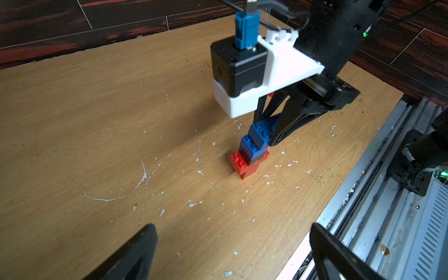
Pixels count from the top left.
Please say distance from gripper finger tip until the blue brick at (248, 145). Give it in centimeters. That's about 14.7 centimetres.
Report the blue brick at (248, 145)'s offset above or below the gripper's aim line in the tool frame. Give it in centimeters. Move the gripper 2.2 centimetres down.
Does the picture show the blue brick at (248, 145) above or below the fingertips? In the picture, the blue brick at (248, 145) is above the fingertips.
